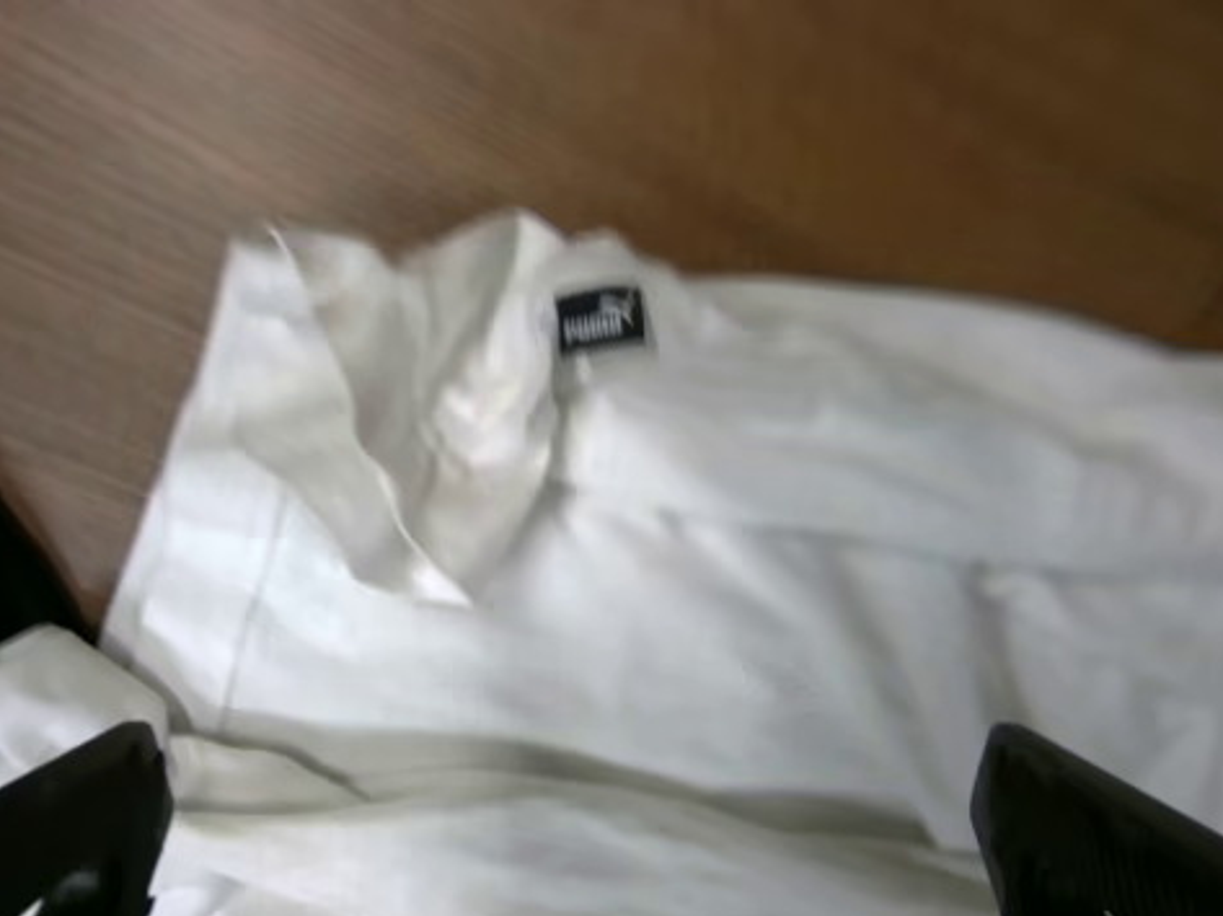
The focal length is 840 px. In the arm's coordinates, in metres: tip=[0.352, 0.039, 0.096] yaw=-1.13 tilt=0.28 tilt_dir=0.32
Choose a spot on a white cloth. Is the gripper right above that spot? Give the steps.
White cloth: pixel (585, 624)
Spot straight below the gripper: (558, 521)
Gap right in the picture ≈ 0.007 m
Gap up in the picture ≈ -0.028 m
Picture right, in the arm's axes = (cos(yaw), sin(yaw)) = (cos(-1.13), sin(-1.13)) = (0.427, -0.904)
Picture up, in the arm's axes = (-sin(yaw), cos(yaw)) = (0.904, 0.427)
Move = gap right · picture right + gap up · picture up = 0.007 · (0.427, -0.904) + (-0.028) · (0.904, 0.427) = (-0.022, -0.018) m
Target = tip + move = (0.352, 0.039) + (-0.022, -0.018) = (0.330, 0.021) m
Distance to move = √((-0.022)² + (-0.018)²) = 0.028 m
Lined up (within 0.02 m)? 0.028 ≥ 0.02, so no
